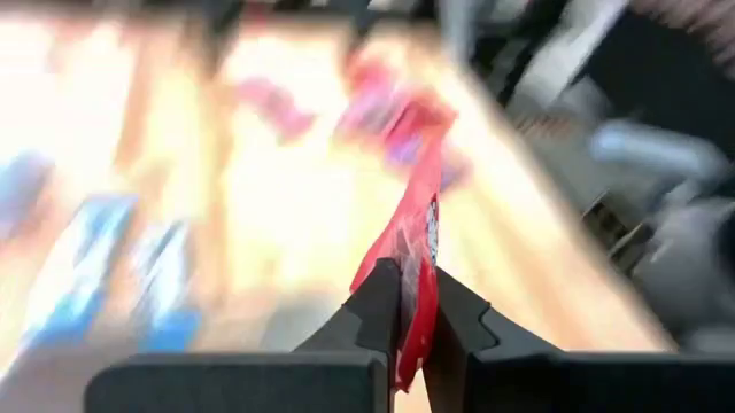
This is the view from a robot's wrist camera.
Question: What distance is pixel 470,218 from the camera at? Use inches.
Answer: 13.6 in.

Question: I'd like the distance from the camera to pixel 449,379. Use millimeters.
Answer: 66 mm.

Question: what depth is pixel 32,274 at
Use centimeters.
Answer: 23.7 cm.

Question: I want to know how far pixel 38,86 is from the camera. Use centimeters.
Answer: 35.2 cm.

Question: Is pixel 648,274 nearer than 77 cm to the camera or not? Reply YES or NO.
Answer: YES.

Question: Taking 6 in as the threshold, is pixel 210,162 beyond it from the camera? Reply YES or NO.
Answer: YES.

